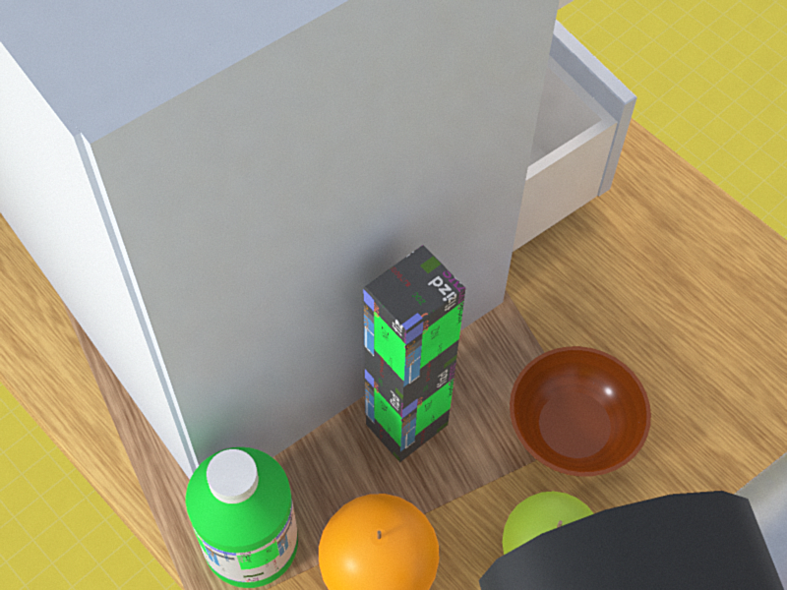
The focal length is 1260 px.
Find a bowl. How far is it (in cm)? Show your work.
Pixel: (579, 411)
Edge pixels: (510, 411), (650, 411)
Apparent size = 650 - 510 = 140 px
Physical size ~ 10.0 cm
Depth = focal length * physical size / apparent size = 1260 * 10.0 / 140 = 90.0 cm
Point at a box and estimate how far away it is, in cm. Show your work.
Pixel: (411, 350)
Edge pixels: (365, 354), (456, 354)
Apparent size = 456 - 365 = 91 px
Physical size ~ 5.9 cm
Depth = focal length * physical size / apparent size = 1260 * 5.9 / 91 = 81.7 cm
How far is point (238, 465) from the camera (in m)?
0.76
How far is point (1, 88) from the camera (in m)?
0.61
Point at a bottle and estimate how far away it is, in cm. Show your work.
Pixel: (243, 516)
Edge pixels: (196, 533), (291, 501)
Apparent size = sqrt((291 - 196)**2 + (533 - 501)**2) = 100 px
Physical size ~ 6.2 cm
Depth = focal length * physical size / apparent size = 1260 * 6.2 / 100 = 78.1 cm
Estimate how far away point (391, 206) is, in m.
0.73
